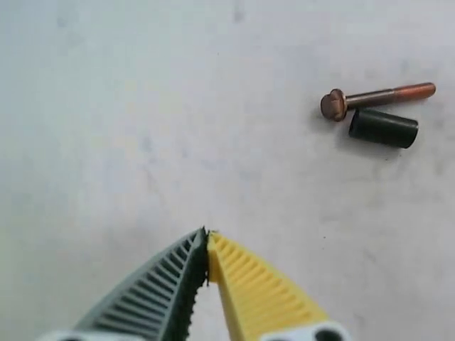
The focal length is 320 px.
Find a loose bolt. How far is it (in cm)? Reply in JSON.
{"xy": [377, 98], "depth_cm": 20.4}
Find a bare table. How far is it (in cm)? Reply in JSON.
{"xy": [142, 106], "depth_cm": 22.0}
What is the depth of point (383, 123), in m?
0.19
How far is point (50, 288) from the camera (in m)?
0.17
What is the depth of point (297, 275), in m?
0.17
